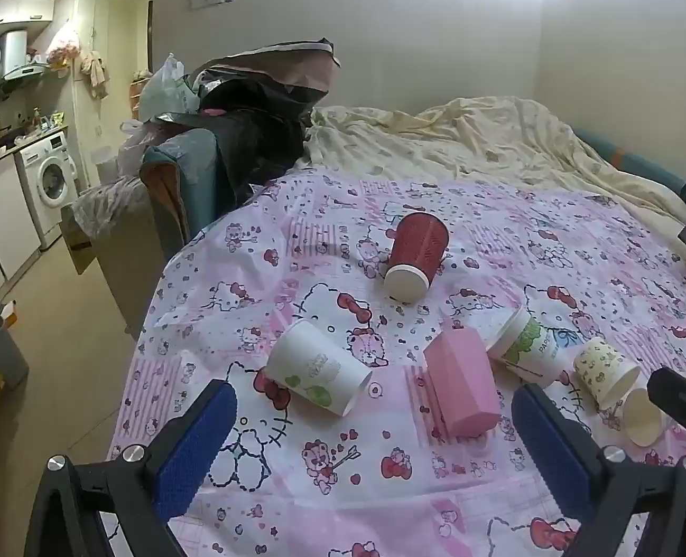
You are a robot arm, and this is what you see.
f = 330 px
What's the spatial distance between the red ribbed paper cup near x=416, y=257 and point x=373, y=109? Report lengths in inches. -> 51.2 in.
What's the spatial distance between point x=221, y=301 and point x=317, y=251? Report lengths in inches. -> 7.1 in.
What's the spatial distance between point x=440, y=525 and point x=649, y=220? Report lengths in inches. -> 39.4 in.
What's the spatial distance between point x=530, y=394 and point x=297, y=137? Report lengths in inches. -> 47.1 in.
